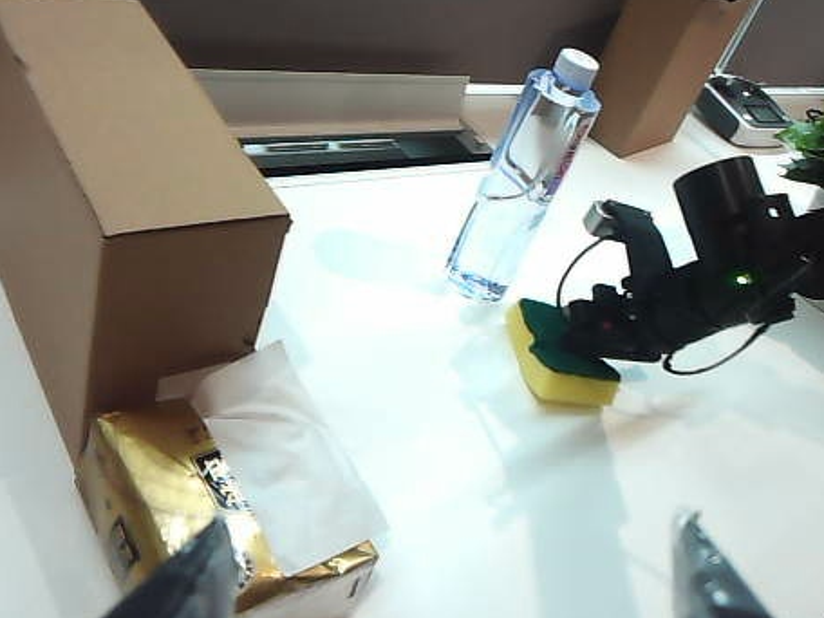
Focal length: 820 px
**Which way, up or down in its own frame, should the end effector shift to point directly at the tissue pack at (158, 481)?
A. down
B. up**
A

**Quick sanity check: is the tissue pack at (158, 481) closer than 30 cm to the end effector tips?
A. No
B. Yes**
A

